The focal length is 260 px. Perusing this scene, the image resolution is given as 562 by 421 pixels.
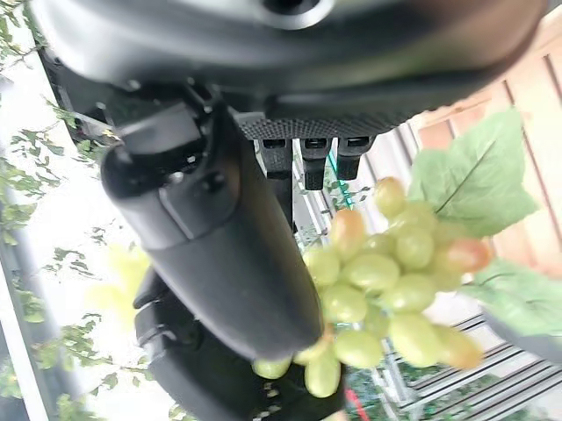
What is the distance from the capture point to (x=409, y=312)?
0.452 feet

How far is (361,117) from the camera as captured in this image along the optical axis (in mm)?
64

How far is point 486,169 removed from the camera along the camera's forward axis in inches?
6.33

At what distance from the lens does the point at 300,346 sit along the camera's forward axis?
89mm

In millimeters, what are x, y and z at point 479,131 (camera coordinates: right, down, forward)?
(120, -54, 159)

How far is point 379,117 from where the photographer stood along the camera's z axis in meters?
0.065

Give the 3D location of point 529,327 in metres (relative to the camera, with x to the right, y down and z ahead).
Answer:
(0.165, 0.071, 0.173)

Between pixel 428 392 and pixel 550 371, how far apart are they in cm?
44.0

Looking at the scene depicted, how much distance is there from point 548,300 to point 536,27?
0.608 feet

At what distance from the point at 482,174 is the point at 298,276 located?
150mm

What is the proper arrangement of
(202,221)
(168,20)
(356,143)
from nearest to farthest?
(168,20), (202,221), (356,143)

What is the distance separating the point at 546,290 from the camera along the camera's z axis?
0.522 feet

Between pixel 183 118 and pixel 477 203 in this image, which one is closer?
pixel 183 118

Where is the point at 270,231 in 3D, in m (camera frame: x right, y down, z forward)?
(-0.003, 0.003, 0.073)

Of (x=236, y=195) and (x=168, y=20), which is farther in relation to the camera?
(x=236, y=195)

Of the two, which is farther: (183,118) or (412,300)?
(412,300)

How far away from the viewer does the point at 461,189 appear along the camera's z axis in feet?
0.558

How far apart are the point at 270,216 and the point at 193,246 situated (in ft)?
0.071

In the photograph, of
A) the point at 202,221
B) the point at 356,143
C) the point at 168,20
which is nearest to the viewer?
the point at 168,20

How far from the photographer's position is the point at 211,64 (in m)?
0.048

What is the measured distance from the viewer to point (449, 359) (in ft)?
0.450

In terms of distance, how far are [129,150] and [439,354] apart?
15.9 cm
